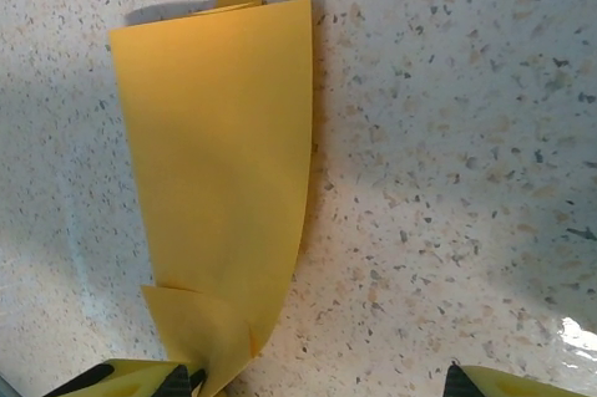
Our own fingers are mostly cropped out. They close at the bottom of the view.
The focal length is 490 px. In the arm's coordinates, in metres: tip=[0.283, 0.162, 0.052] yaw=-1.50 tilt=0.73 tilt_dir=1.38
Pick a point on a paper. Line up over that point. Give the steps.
Paper: pixel (222, 154)
Where the gripper would land: (430, 304)
Error right in the image ~ -0.076 m
Error up in the image ~ 0.031 m
Image right, in the arm's axes = (cos(yaw), sin(yaw)) = (cos(-1.50), sin(-1.50)) = (0.071, -0.997)
Image up, in the arm's axes = (-sin(yaw), cos(yaw)) = (0.997, 0.071)
Move = error right * image right + error up * image up = -0.076 * (0.071, -0.997) + 0.031 * (0.997, 0.071) = (0.026, 0.078) m
Target = tip + move = (0.283, 0.162) + (0.026, 0.078) = (0.309, 0.240) m
Length of the move = sqrt(0.026**2 + 0.078**2) = 0.082 m
Already lined up (within 0.02 m)? 0.082 >= 0.02, so no
